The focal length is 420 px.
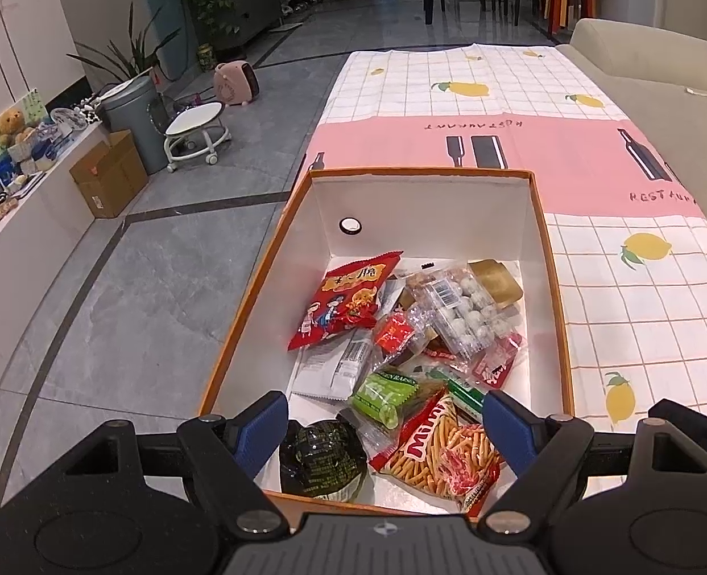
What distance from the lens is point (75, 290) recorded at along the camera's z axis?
1.20 metres

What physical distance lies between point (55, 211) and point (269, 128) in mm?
946

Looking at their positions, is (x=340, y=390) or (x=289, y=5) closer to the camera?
(x=340, y=390)

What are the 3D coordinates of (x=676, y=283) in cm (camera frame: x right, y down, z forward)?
(35.3, -0.7, 37.0)

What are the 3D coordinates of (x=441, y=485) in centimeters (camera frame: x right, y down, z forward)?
(5.8, 13.5, 26.4)

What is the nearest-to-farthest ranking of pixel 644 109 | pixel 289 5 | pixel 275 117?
pixel 644 109, pixel 275 117, pixel 289 5

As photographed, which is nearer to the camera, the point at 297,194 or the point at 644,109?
the point at 297,194

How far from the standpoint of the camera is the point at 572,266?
0.41 m

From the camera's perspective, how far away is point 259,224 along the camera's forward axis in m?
1.24

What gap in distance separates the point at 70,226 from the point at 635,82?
1.86 metres

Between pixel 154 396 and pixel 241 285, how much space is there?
0.36 metres

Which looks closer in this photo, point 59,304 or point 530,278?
point 530,278

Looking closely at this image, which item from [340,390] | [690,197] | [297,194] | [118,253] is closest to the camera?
[340,390]

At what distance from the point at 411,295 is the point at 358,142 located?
0.37m

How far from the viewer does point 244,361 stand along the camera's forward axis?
28.4 cm

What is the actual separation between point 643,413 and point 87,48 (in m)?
2.41

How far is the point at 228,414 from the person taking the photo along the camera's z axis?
26.3cm

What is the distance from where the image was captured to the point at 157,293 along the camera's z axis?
1.11 m

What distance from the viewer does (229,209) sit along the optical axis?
4.347 feet

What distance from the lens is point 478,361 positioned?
1.101ft

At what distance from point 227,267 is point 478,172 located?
0.89 m

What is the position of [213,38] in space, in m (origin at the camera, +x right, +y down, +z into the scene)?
(-1.045, -1.798, 2.596)

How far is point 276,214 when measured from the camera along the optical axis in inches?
49.71
